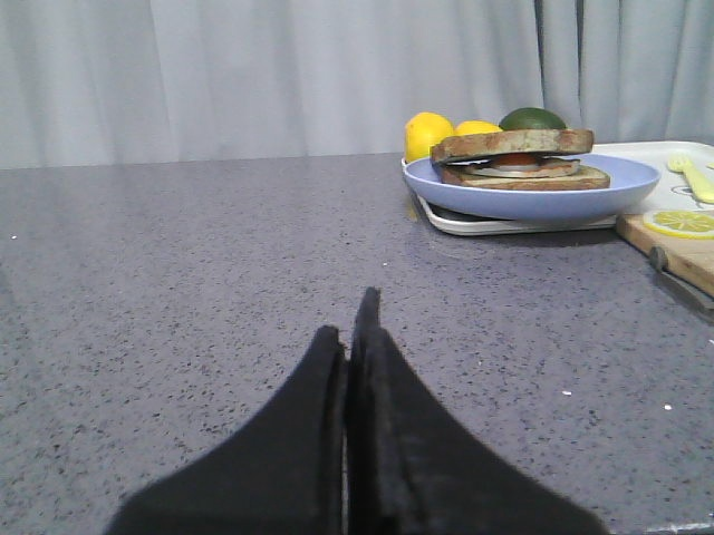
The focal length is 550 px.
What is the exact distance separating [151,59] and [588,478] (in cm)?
70.5

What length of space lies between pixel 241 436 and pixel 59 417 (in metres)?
0.24

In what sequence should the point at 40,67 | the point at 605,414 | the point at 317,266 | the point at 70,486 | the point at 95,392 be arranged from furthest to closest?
1. the point at 40,67
2. the point at 317,266
3. the point at 95,392
4. the point at 605,414
5. the point at 70,486

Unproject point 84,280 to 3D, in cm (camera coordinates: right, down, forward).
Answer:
(-20.7, 2.8, 41.6)

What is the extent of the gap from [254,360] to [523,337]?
0.503 feet

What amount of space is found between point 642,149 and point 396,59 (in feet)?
1.11

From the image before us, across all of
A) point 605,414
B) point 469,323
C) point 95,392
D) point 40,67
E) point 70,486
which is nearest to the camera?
point 70,486

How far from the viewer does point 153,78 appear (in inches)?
28.83

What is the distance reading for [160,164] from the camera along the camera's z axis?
775 mm

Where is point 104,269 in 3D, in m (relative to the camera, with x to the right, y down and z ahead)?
(-0.200, 0.021, 0.435)

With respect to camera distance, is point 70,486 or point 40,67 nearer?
point 70,486

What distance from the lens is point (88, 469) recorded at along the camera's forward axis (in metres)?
0.23

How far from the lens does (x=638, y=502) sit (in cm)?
20.6

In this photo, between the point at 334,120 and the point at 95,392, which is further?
the point at 334,120

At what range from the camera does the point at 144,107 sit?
74.7cm

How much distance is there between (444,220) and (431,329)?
0.16 meters

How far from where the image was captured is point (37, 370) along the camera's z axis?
0.30 m

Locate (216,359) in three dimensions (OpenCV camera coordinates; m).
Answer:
(-0.078, 0.065, 0.305)

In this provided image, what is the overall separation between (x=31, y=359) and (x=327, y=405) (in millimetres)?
293

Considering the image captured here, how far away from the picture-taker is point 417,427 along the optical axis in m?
0.08

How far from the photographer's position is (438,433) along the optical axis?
78 millimetres

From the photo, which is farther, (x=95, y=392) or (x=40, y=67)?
(x=40, y=67)

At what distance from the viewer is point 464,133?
0.64 meters
